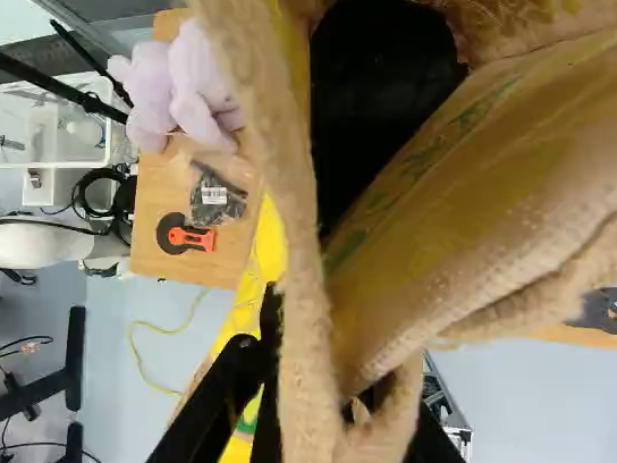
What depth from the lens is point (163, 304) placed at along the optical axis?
1420mm

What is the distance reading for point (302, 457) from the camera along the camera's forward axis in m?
0.075

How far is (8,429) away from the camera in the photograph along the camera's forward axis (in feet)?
5.342

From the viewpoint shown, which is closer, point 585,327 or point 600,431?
point 585,327

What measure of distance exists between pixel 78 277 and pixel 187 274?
1.433 meters

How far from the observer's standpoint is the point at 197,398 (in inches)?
3.96

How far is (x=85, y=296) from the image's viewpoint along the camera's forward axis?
60.11 inches

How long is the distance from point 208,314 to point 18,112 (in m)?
1.050

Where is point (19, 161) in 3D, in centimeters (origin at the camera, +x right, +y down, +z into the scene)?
(-90.5, -21.8, 81.2)

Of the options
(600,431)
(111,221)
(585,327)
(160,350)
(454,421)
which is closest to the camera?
(585,327)

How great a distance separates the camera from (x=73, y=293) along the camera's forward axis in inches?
60.84

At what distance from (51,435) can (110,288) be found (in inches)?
40.09

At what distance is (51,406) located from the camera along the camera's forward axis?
157.0 cm

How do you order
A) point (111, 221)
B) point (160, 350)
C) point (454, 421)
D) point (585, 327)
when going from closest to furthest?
1. point (585, 327)
2. point (454, 421)
3. point (111, 221)
4. point (160, 350)

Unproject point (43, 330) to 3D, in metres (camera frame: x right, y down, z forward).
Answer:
(-1.592, 0.598, 1.581)

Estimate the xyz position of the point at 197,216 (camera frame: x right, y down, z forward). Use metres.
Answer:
(-0.233, -0.031, 0.568)

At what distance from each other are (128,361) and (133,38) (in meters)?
1.528

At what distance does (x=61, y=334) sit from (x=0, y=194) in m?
0.997

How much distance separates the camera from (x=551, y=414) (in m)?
1.063

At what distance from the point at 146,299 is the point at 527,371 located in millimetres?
1784

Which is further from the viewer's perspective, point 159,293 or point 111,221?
point 159,293

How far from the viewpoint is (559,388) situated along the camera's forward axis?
1057 millimetres

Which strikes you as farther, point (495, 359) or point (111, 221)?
point (495, 359)
